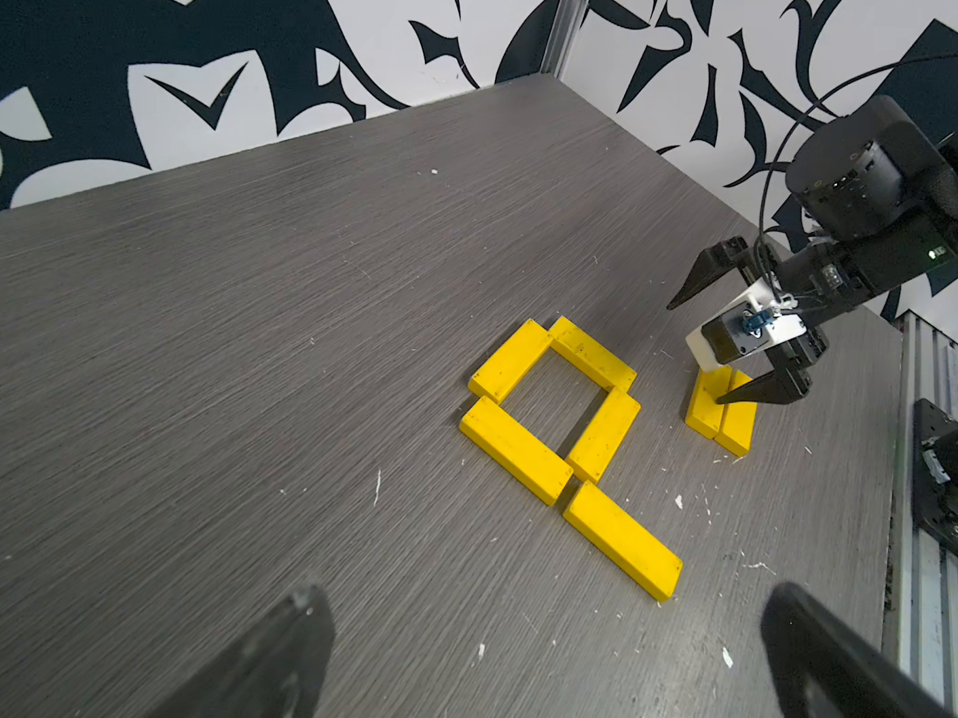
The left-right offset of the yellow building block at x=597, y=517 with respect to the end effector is 1.7 in right.
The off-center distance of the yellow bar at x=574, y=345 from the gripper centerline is 1.4 in right.
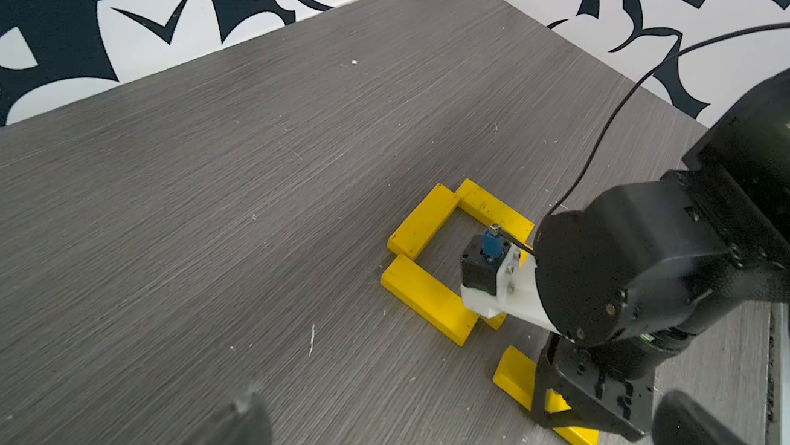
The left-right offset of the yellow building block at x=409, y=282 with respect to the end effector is 1.5 in left.
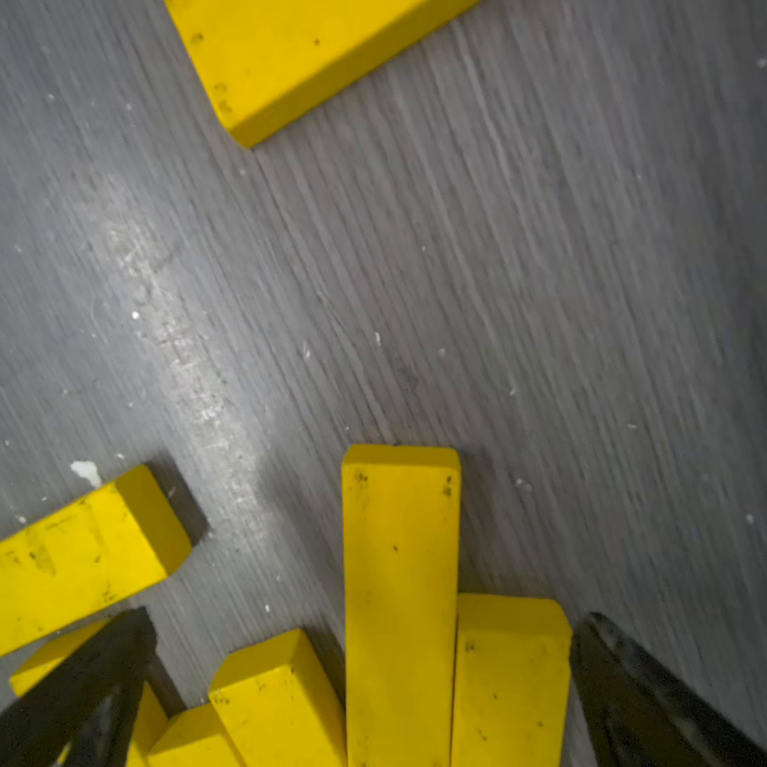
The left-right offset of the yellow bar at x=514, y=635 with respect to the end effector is 1.3 in right.
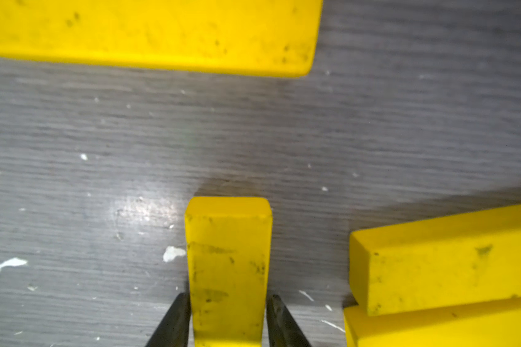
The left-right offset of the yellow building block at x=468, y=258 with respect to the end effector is 3.1 in right.
